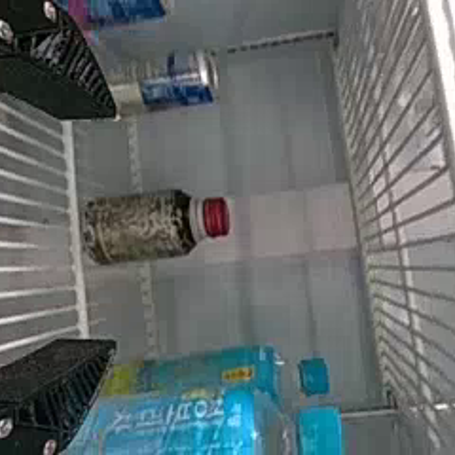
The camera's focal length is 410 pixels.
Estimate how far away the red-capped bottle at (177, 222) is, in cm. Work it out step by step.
Actual span ≈ 12.8 cm
Edges: (85, 233), (228, 217)
Apparent span = √((228 - 85)² + (233 - 217)²) = 144 px
Distance = focal length · actual span / apparent span = 410 · 12.8 / 144 = 36.4 cm
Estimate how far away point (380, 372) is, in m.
0.491
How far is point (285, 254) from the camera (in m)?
0.517
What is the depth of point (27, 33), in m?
0.122
